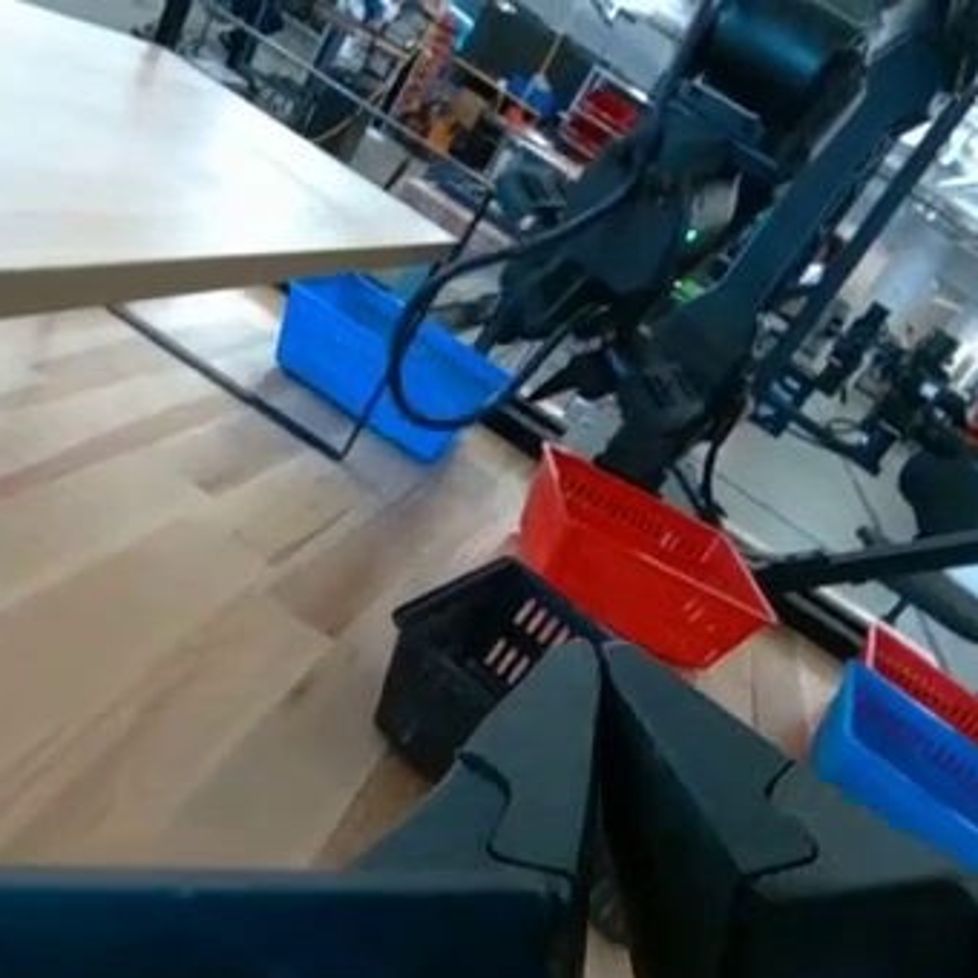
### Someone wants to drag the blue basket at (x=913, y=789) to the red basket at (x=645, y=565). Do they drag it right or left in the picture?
left

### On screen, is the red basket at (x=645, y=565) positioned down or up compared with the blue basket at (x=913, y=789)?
up

